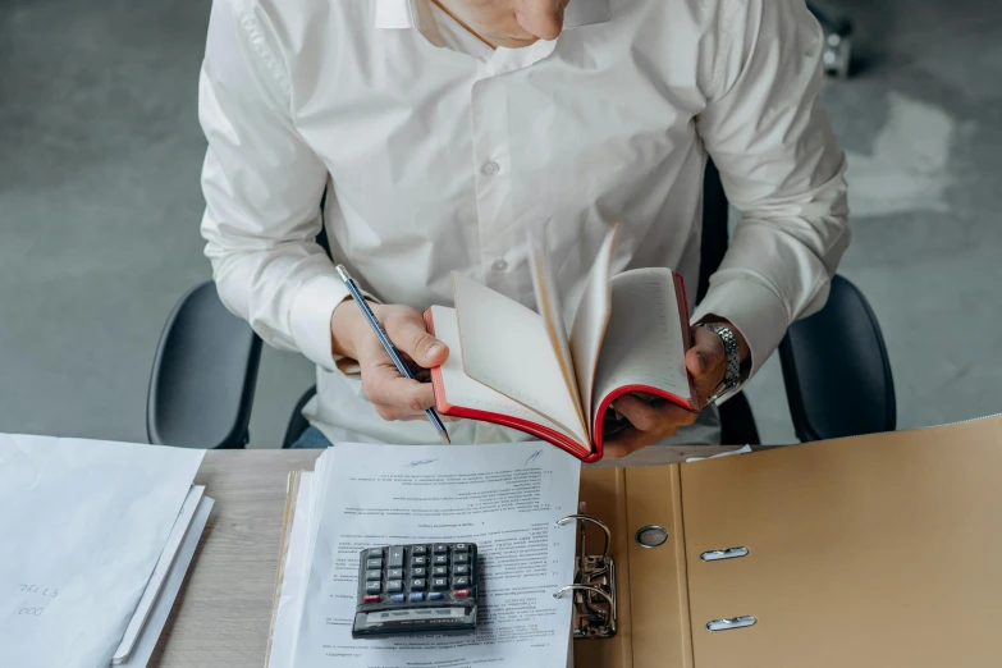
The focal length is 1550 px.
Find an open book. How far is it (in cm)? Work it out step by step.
Location: (561, 360)
Edges: (433, 370), (689, 334)
Apparent size = sqrt((689 - 433)**2 + (370 - 334)**2) = 259 px
True size ~ 19.5 cm
Depth = focal length * true size / apparent size = 1550 * 19.5 / 259 = 116.7 cm
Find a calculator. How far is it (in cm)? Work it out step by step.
Location: (416, 590)
Edges: (357, 603), (476, 579)
Apparent size = sqrt((476 - 357)**2 + (603 - 579)**2) = 121 px
True size ~ 9.0 cm
Depth = focal length * true size / apparent size = 1550 * 9.0 / 121 = 115.3 cm
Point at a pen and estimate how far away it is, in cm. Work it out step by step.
Location: (388, 344)
Edges: (338, 265), (449, 442)
Apparent size = sqrt((449 - 338)**2 + (442 - 265)**2) = 209 px
True size ~ 17.0 cm
Depth = focal length * true size / apparent size = 1550 * 17.0 / 209 = 126.1 cm
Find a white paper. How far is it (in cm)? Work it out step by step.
Location: (447, 511)
Edges: (311, 567), (575, 534)
Apparent size = sqrt((575 - 311)**2 + (567 - 534)**2) = 266 px
True size ~ 20.6 cm
Depth = focal length * true size / apparent size = 1550 * 20.6 / 266 = 120.0 cm
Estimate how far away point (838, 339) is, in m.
1.454
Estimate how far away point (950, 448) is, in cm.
119.7
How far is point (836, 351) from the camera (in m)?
1.445
